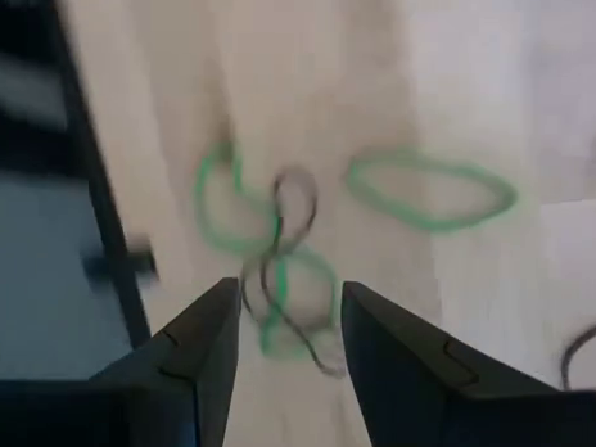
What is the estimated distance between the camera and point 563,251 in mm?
202

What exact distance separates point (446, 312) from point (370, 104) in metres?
0.11

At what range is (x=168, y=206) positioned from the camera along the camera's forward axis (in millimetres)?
246

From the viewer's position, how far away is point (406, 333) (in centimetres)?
7.8

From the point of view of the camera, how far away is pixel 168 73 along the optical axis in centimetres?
22.7

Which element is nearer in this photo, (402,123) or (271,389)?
(402,123)

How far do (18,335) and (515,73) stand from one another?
1.204ft

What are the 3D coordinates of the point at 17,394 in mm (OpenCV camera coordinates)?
(-23, 14, 32)

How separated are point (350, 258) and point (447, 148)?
7.2 centimetres

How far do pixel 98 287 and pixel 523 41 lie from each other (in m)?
0.28

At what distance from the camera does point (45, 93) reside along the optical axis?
249 mm

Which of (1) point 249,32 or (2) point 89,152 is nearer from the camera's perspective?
(1) point 249,32

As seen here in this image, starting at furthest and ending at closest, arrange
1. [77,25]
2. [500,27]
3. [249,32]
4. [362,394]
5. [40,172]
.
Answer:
[40,172] → [77,25] → [249,32] → [500,27] → [362,394]

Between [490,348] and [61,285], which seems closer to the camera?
[490,348]

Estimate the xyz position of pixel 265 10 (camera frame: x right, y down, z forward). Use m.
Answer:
(-0.017, -0.106, 0.207)

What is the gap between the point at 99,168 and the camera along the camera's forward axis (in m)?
0.25

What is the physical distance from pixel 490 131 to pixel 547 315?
0.301 ft

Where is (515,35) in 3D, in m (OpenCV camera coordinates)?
(0.092, -0.080, 0.186)

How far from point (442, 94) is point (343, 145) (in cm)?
5.0

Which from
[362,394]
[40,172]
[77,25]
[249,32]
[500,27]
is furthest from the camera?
[40,172]

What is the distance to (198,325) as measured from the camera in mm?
75

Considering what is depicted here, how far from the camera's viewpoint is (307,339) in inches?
9.61

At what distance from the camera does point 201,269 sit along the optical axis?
0.25 meters
